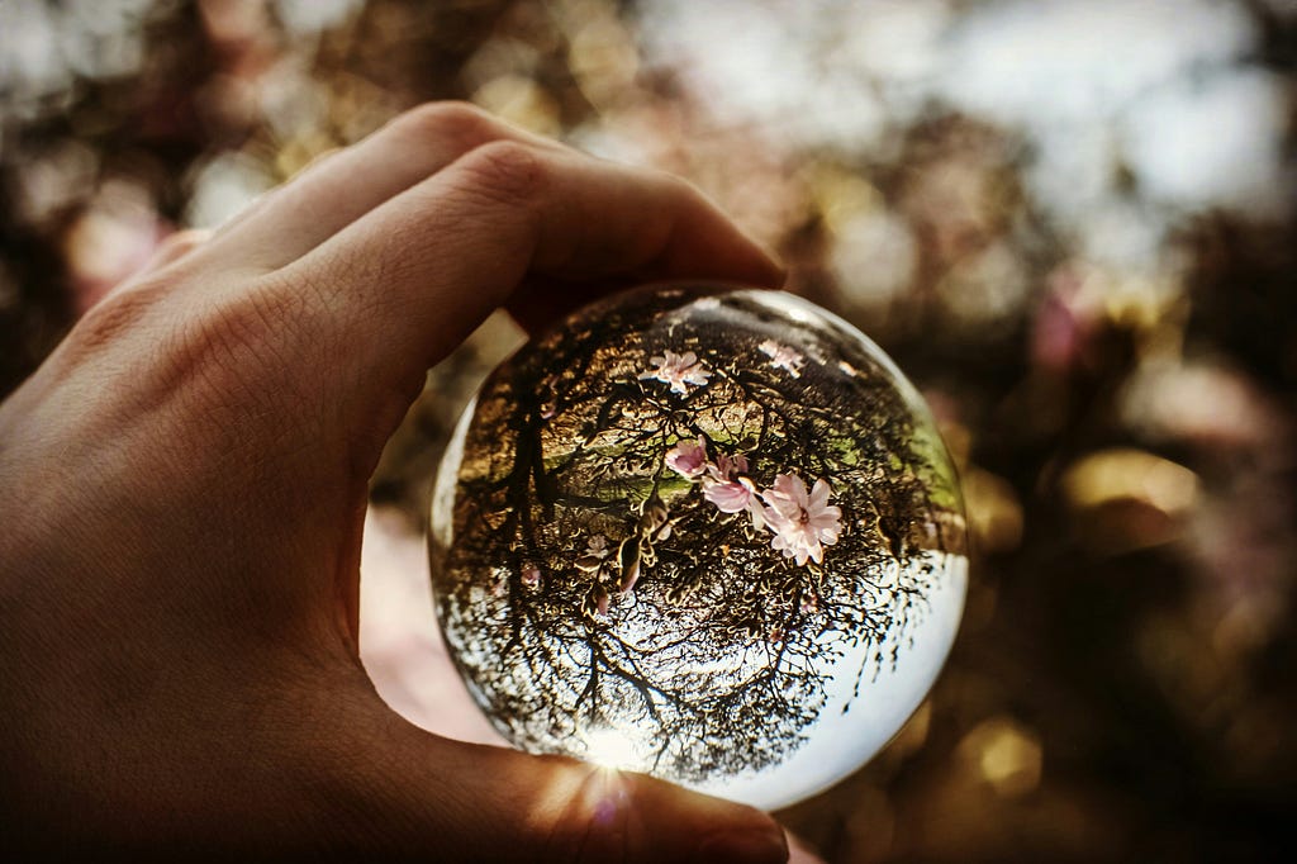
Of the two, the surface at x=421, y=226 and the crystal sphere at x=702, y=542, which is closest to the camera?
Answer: The crystal sphere at x=702, y=542.
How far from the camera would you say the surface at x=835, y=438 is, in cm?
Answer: About 17.8 centimeters.
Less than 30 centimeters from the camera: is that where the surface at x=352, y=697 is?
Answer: Yes.
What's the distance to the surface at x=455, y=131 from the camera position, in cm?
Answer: About 24.8 centimeters.
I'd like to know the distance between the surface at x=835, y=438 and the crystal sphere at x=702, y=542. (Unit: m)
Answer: About 0.028 meters.
